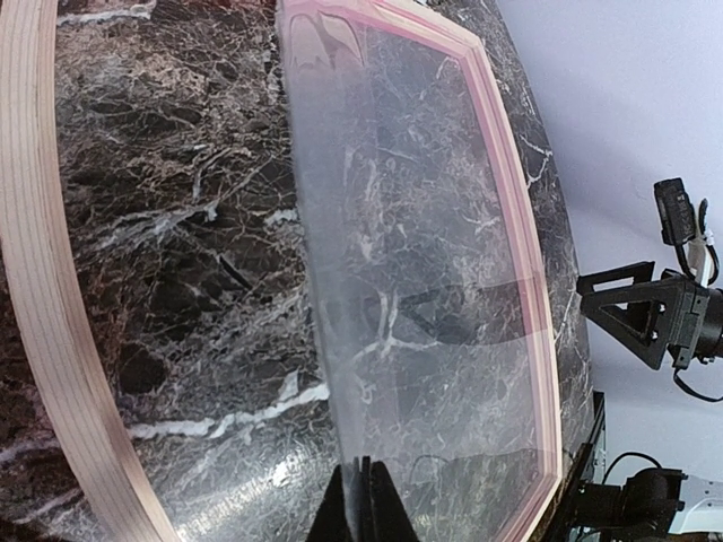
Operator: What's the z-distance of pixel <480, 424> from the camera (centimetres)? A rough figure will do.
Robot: That's 24 centimetres.
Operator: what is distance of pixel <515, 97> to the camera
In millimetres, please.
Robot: Close to 378 millimetres.
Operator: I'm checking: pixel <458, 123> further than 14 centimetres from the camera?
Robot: Yes
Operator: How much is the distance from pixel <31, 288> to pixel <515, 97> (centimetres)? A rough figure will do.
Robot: That's roughly 45 centimetres.
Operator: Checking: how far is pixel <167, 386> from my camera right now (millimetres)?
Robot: Close to 115 millimetres.
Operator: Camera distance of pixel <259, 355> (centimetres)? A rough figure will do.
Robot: 14 centimetres.
